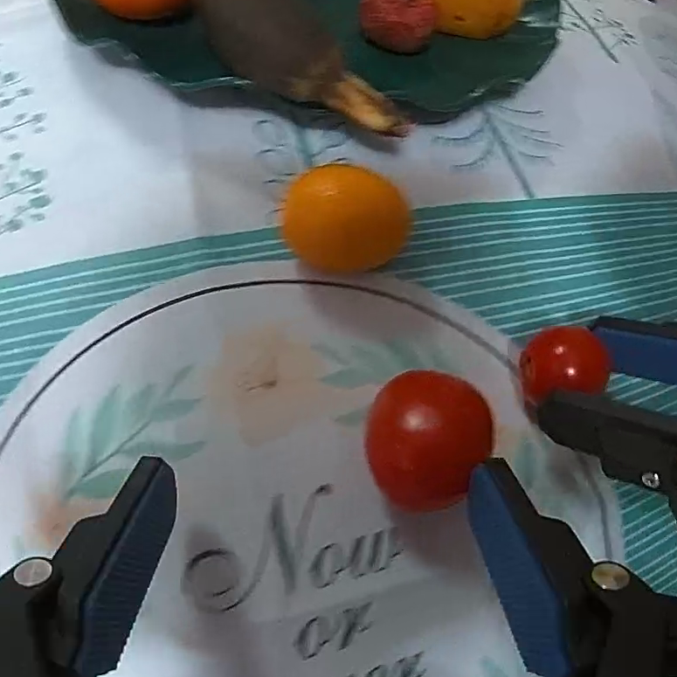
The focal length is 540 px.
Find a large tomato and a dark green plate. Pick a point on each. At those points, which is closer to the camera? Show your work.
Large tomato: at (426, 428), depth ≈ 11.9 cm
Dark green plate: at (528, 28), depth ≈ 20.3 cm
Comparison: 11.9 < 20.3
Answer: large tomato
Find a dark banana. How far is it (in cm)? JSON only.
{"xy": [265, 10], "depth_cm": 13.9}
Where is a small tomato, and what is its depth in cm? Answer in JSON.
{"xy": [566, 362], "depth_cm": 13.5}
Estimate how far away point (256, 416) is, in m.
0.143
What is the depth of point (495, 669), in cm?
12.6
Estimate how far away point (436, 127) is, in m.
0.192
